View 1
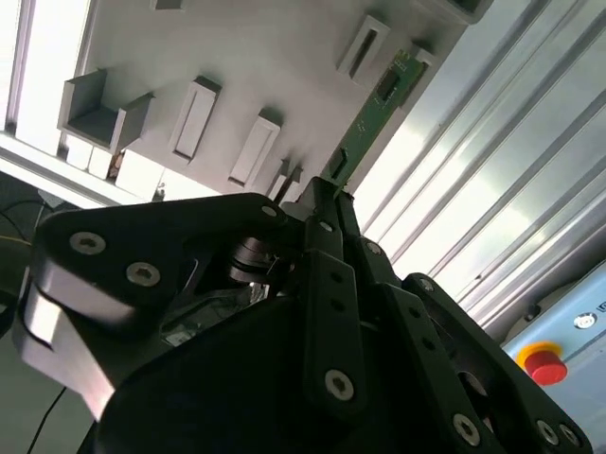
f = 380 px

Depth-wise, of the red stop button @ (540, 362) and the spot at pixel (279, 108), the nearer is the spot at pixel (279, 108).
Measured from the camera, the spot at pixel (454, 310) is 113 millimeters away.
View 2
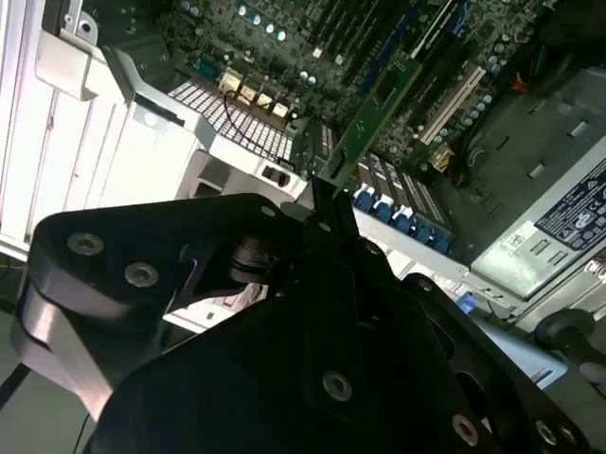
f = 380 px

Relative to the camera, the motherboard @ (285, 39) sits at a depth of 356 millimeters.
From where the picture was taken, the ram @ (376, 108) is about 162 millimeters away.
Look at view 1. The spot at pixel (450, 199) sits 295 millimeters from the camera.
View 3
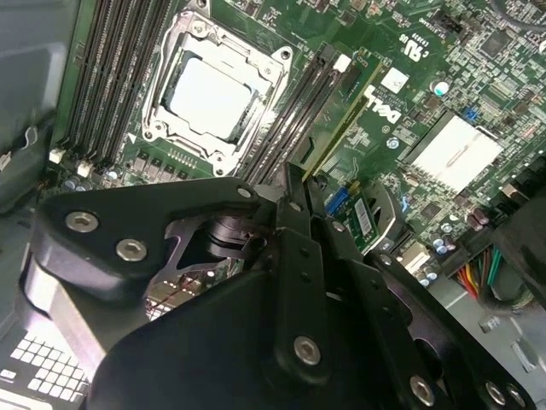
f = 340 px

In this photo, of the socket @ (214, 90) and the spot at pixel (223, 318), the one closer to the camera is the spot at pixel (223, 318).
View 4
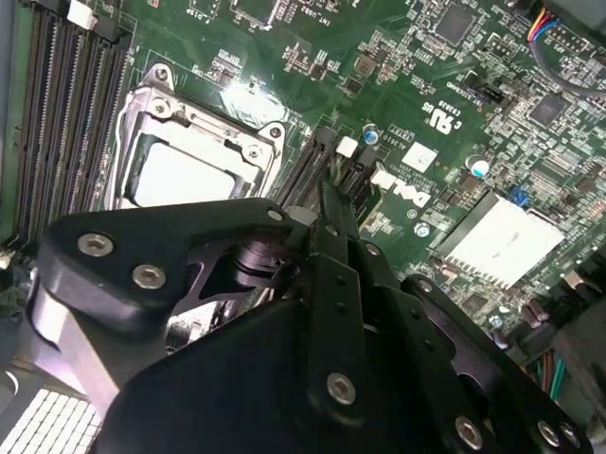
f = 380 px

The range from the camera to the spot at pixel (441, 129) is 173 millimeters.
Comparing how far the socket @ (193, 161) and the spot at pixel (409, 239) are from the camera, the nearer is the socket @ (193, 161).
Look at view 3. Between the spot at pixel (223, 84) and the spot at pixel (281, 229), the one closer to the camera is the spot at pixel (281, 229).
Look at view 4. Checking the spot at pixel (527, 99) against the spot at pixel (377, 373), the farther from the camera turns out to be the spot at pixel (527, 99).
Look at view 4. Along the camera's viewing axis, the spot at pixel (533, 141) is 173 millimeters out.
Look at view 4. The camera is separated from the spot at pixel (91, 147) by 184 millimeters.
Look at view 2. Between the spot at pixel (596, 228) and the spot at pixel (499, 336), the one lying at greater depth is the spot at pixel (499, 336).
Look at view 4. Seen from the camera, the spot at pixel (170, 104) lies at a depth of 168 millimeters.
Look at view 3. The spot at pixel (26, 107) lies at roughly 209 millimeters from the camera.
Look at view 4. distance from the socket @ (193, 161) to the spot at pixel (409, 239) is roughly 121 millimeters
